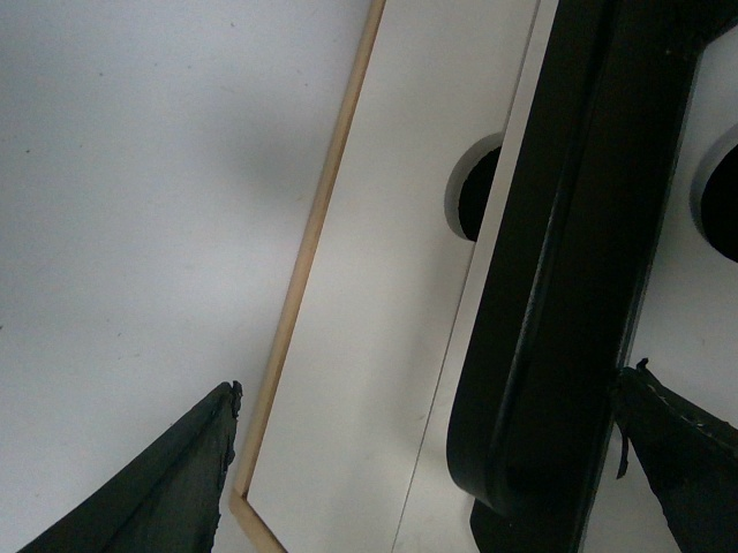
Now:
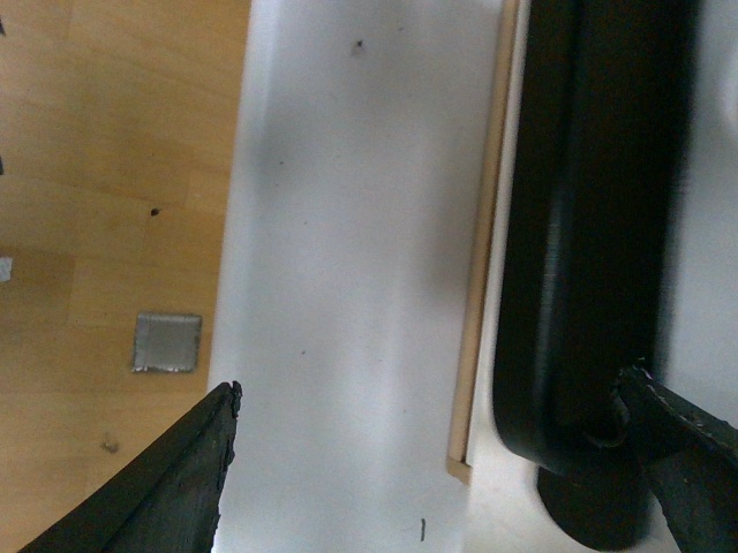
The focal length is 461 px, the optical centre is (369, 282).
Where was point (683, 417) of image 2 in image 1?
on the gripper
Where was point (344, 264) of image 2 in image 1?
[100, 222]
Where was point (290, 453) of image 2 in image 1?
out of view
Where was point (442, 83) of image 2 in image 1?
[287, 29]
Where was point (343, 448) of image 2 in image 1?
[64, 462]
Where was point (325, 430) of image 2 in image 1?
[37, 436]
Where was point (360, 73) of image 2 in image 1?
out of view
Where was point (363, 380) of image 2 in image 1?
[111, 376]
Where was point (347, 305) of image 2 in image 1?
[97, 276]
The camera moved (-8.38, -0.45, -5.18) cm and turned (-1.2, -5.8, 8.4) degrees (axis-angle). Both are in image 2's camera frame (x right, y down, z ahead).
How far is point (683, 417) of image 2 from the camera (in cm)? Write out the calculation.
Same point in image 1: it moves with the camera, so can't triangulate
Depth by eye ≈ 8.1 cm
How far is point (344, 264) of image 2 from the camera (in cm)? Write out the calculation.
Same point in image 1: (100, 222)
Lens distortion: small
Without the rotation = (100, 222) rotated by (1.2, 5.8, -8.4) degrees = (153, 250)
Shift in x = 153 − 344 = -191 px
Pixels from centre = 153 − 369 = -216 px
Depth = (focal length × move right − pixels from centre × move ahead) ÷ shift = (461 × (-8.38) − (-216) × (-5.18)) ÷ (-191) = (-3863.18 − 1118.88) ÷ (-191) = -4982.06 ÷ (-191) = 26.1 cm
